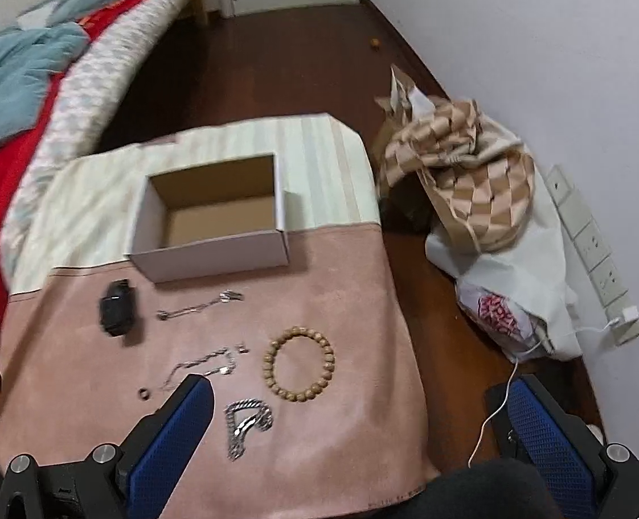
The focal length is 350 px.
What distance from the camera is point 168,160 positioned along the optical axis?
512mm

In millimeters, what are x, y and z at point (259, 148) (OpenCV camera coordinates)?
(-93, -168, 514)

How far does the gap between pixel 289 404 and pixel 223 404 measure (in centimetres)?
6.9

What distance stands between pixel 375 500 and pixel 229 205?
39.2 cm

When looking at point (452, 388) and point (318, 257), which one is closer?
point (318, 257)

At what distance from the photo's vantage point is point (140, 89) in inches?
58.44

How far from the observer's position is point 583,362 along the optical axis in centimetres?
65.1

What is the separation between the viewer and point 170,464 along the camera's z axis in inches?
3.05

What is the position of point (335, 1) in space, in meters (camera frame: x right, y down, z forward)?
(0.052, -1.799, 1.962)

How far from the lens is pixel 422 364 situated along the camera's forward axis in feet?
2.532

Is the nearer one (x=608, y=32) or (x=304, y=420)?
(x=304, y=420)

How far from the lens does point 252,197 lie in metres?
0.465

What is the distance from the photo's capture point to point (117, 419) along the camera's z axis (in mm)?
321

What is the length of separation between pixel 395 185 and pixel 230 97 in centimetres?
94.4

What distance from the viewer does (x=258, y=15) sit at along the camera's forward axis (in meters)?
1.911

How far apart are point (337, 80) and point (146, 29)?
83.9 cm

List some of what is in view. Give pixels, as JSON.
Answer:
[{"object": "heavy silver chain", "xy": [246, 422]}]
